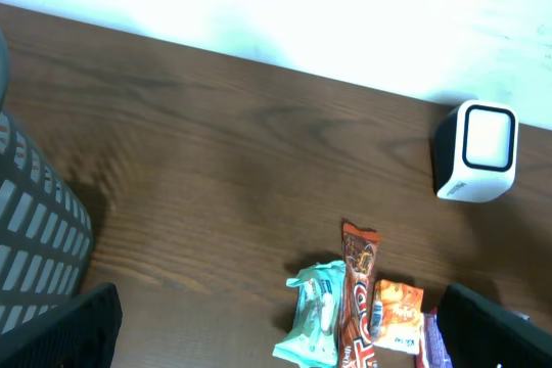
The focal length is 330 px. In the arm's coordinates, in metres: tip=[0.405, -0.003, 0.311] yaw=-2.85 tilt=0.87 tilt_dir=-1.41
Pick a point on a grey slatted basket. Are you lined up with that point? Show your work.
Grey slatted basket: at (5, 240)
Spot straight below the gripper: (234, 319)
Gap right in the picture ≈ -0.159 m
Gap up in the picture ≈ 0.042 m
Picture right, in the arm's axes = (cos(yaw), sin(yaw)) = (cos(-2.85), sin(-2.85)) = (-0.958, -0.287)
Picture up, in the arm's axes = (-sin(yaw), cos(yaw)) = (0.287, -0.958)
Move = gap right × picture right + gap up × picture up = -0.159 × (-0.958, -0.287) + 0.042 × (0.287, -0.958) = (0.164, 0.005) m
Target = tip + move = (0.405, -0.003) + (0.164, 0.005) = (0.569, 0.002) m
Length of the move = √(0.164² + 0.005²) = 0.164 m
Lined up (within 0.02 m)? 0.164 ≥ 0.02, so no
